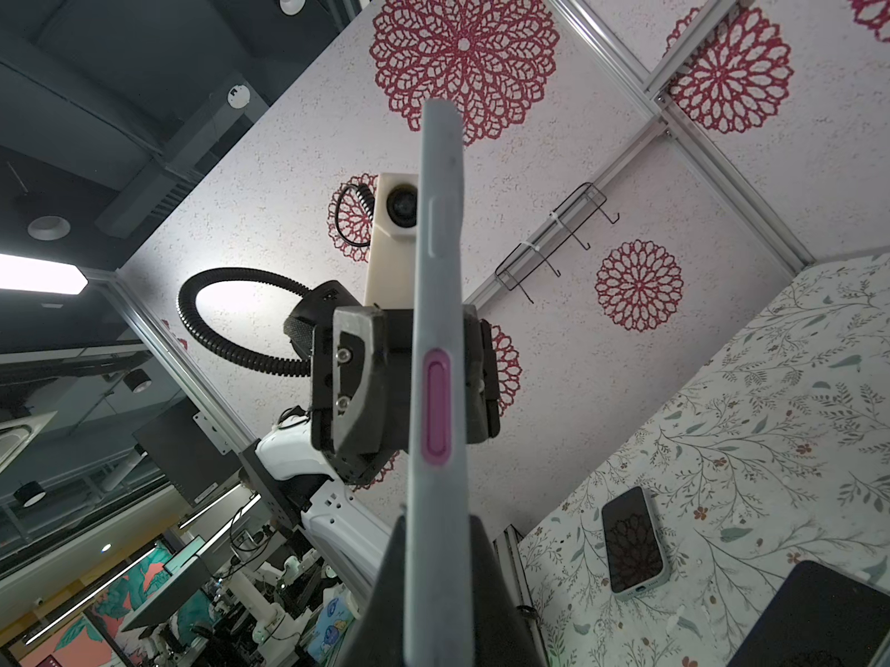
Q: Does the phone near (639,571) stretch wider than 3 centimeters?
A: Yep.
